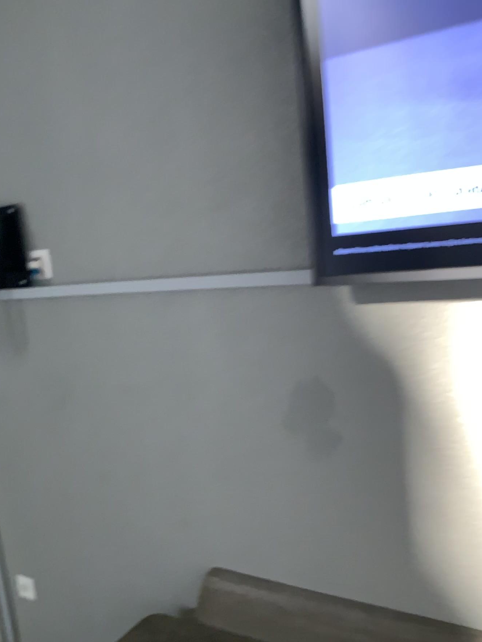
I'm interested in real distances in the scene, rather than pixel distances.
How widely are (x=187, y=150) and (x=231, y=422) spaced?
0.70 meters

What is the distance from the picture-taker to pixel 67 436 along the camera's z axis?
188 cm

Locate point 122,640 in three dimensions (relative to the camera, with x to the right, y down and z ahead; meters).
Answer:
(-0.33, 0.90, 1.64)

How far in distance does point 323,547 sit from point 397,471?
0.30m

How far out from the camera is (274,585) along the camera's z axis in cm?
153

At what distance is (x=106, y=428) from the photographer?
1.78 metres

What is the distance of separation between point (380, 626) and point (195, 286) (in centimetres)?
93

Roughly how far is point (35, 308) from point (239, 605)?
1.07m

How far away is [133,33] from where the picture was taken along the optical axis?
147 cm

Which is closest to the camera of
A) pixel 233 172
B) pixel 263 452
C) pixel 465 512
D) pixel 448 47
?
pixel 448 47

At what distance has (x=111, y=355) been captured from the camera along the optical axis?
172cm

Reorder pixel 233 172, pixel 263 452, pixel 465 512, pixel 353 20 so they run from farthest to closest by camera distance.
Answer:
pixel 263 452, pixel 233 172, pixel 465 512, pixel 353 20

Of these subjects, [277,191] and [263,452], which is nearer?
[277,191]

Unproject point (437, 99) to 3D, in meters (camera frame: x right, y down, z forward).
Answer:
(0.35, -0.40, 1.06)

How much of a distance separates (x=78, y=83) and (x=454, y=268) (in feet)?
3.67

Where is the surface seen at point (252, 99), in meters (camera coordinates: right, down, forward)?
(0.03, -0.50, 1.34)

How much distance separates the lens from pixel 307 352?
138 centimetres

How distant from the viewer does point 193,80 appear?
4.61 ft

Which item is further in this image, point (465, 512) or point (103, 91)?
point (103, 91)

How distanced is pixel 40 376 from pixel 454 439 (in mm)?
1285

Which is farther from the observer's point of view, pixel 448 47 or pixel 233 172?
pixel 233 172

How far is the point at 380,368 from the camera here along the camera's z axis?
1293 millimetres

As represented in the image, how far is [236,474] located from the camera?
155 centimetres
